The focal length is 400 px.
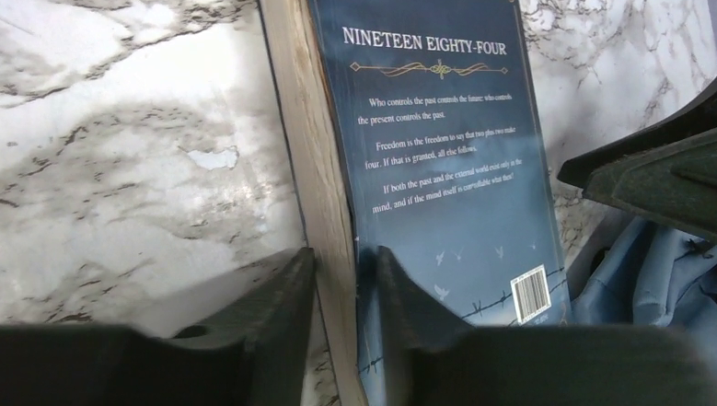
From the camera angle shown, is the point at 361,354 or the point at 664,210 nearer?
the point at 361,354

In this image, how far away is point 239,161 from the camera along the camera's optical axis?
0.142 meters

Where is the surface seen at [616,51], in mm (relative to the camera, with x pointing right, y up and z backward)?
(207, 122, -316)

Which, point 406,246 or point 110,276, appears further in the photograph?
point 406,246

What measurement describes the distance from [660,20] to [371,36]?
1.226ft

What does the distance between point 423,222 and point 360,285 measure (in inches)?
1.59

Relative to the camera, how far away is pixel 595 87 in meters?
0.294

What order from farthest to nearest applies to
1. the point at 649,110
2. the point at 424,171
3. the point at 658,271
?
the point at 649,110
the point at 658,271
the point at 424,171

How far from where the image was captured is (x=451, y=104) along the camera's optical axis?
0.177 m

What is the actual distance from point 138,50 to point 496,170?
0.156 metres

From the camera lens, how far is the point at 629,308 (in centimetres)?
24.3

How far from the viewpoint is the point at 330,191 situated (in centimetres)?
14.1

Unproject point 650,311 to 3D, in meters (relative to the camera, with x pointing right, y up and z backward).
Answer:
(0.163, -0.061, -0.218)

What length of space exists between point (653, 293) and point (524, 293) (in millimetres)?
88

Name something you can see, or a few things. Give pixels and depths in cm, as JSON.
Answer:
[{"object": "book", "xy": [448, 165], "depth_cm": 17.5}]

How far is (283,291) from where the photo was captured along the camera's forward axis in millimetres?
100

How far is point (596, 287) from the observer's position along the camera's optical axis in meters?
0.239

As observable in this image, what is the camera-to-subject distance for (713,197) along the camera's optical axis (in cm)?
17.5
